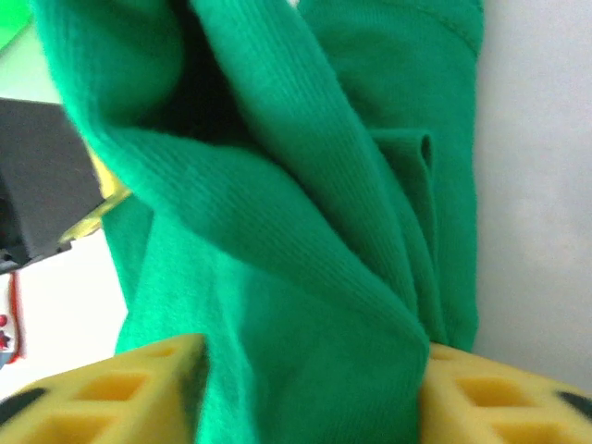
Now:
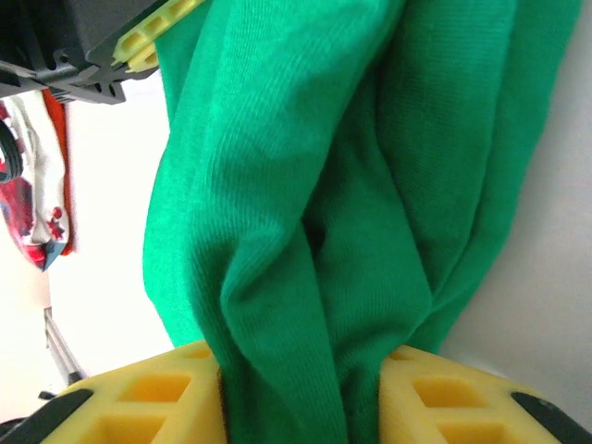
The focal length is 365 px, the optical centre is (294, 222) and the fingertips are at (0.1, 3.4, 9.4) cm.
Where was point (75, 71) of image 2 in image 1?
[18, 266]
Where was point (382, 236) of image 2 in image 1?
out of view
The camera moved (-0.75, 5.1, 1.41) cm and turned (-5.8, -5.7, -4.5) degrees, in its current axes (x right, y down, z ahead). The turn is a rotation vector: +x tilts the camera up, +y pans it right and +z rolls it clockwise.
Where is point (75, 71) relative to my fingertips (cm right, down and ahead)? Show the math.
Match in image 1: (18, 266)
Lens distortion: small
Without the rotation = (18, 266) rotated by (5.8, 5.7, 4.5) degrees = (71, 208)
Shift in y = 208 − 71 = 137 px
Pixels from centre = 208 − 222 = -14 px
Depth = (focal length × move down − pixels from centre × move ahead) ÷ shift = (365 × 5.1 − (-14) × 1.41) ÷ 137 = (1861.5 − (-19.74)) ÷ 137 = 1881.24 ÷ 137 = 13.7 cm
Right of the camera = (x − centre x) × depth ÷ focal length = (75 − 294) × 13.7 ÷ 365 = -8.2 cm
Down from the camera = (y − centre y) × depth ÷ focal length = (71 − 222) × 13.7 ÷ 365 = -5.7 cm
Offset = (right, down, depth) − fingertips = (-8.2, -5.7, 13.7) − (0.1, 3.4, 9.4) = (-8.3, -9.1, 4.3) cm
Between the fingers? no
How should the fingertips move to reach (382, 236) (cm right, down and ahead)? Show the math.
Match in image 1: out of view, so can't triangulate
Depth ≈ 7.6 cm
Right of the camera = (x − centre x) × depth ÷ focal length = (382 − 294) × 7.6 ÷ 365 = 1.8 cm
Down from the camera = (y − centre y) × depth ÷ focal length = (236 − 222) × 7.6 ÷ 365 = 0.3 cm
Offset = (right, down, depth) − fingertips = (1.8, 0.3, 7.6) − (0.1, 3.4, 9.4) = (1.7, -3.1, -1.8) cm
Between the fingers? no
